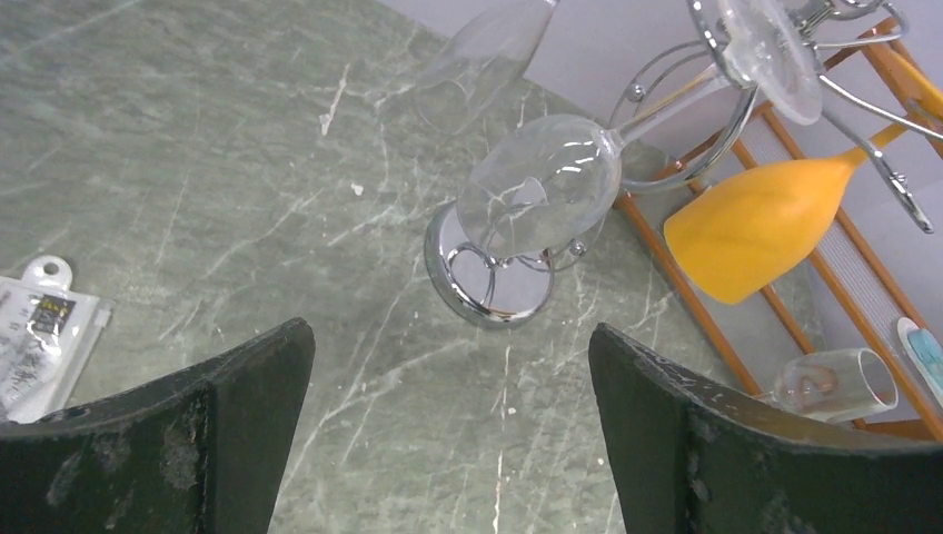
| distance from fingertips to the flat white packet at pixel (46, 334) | 0.32 m |
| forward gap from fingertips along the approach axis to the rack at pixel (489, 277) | 0.22 m |
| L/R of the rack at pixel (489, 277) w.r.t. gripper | right |
